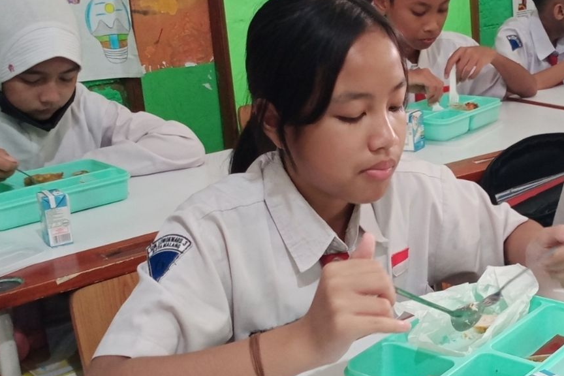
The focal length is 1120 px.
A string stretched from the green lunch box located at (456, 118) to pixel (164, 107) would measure 0.86 meters.
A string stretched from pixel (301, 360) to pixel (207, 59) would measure 1.72 meters.
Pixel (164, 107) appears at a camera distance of 3.07 meters.
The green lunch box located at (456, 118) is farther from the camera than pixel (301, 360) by 1.16 meters.
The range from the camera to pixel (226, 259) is 1.70 meters.
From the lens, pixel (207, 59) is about 3.13 meters away.
